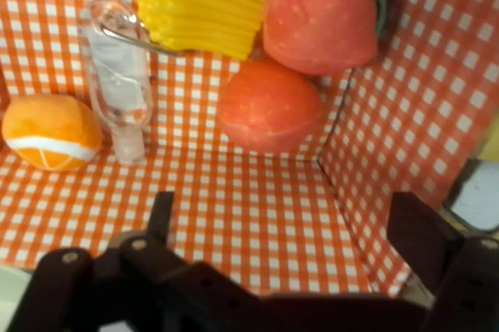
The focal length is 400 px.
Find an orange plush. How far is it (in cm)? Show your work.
Pixel: (52, 133)
Opposite edges: (51, 94), (51, 171)
Size in the image = 171 - 94 = 77 px
Physical size ≈ 4.5 cm
Distance from the camera = focal length × physical size / size in the image = 400 × 4.5 / 77 = 23.4 cm
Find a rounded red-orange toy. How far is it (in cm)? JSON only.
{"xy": [270, 106], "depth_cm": 20.0}
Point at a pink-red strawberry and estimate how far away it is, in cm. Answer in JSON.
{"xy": [319, 17], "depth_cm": 16.8}
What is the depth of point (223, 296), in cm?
8.7
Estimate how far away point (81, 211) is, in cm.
23.1
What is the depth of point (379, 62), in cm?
20.6
